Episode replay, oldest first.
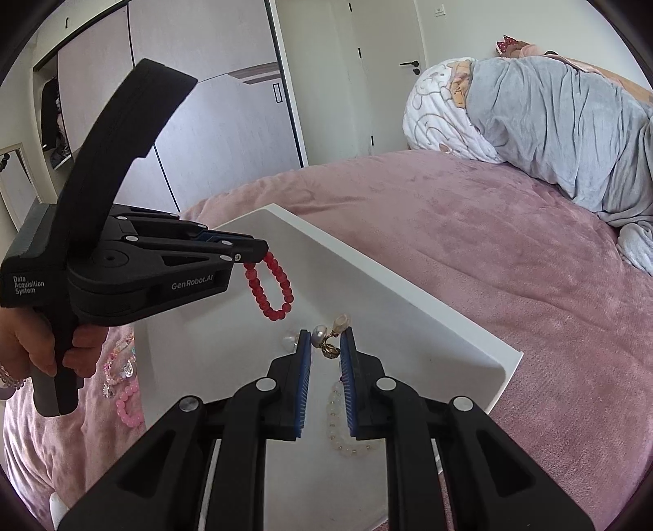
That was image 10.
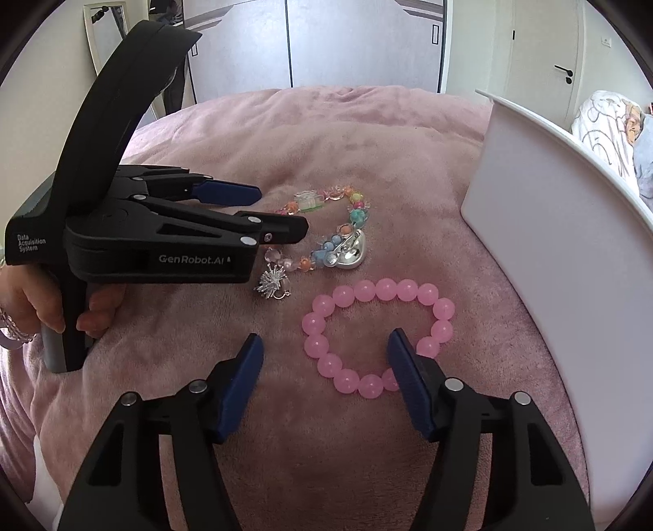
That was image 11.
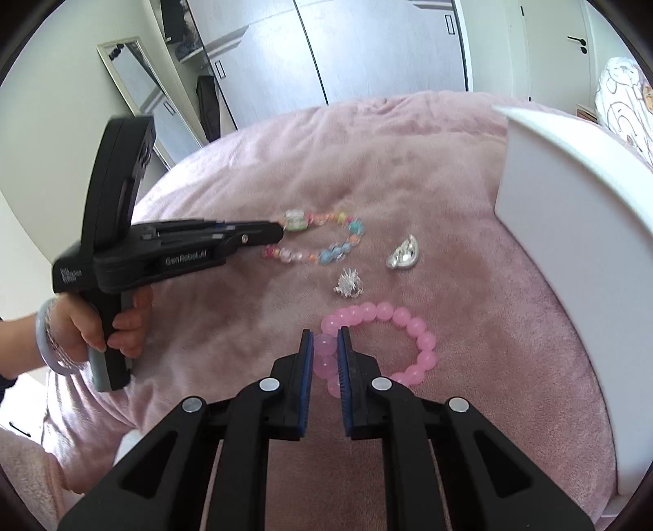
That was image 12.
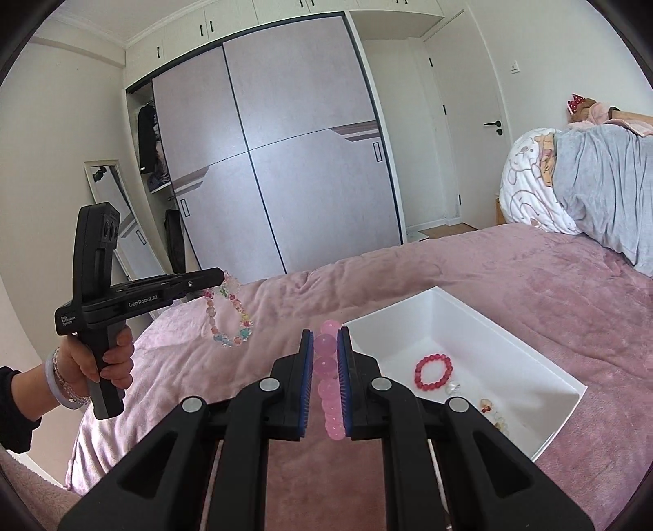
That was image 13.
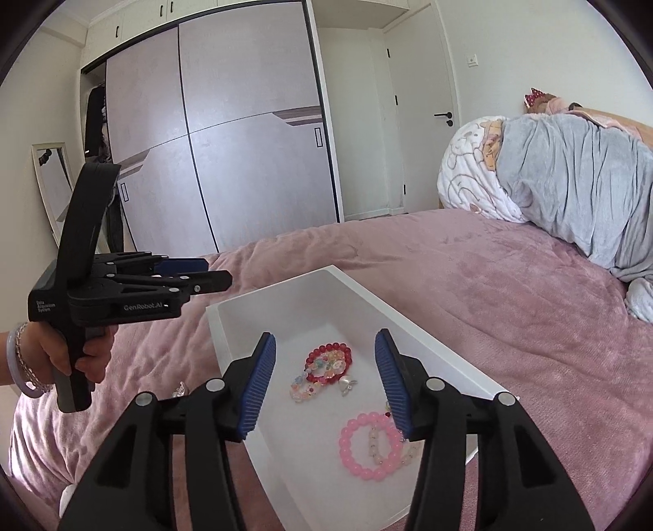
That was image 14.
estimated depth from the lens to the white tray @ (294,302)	34.7 cm
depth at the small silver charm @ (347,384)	28.2 cm
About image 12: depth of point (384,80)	114.8 cm
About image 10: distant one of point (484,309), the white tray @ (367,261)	point (484,309)
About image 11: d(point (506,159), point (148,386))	24.0 cm
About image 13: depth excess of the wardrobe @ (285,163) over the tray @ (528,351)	136.9 cm
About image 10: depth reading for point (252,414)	6.2 cm
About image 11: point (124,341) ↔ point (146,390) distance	3.6 cm
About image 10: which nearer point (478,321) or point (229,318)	point (478,321)
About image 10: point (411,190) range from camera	47.3 cm
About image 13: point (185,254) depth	178.6 cm
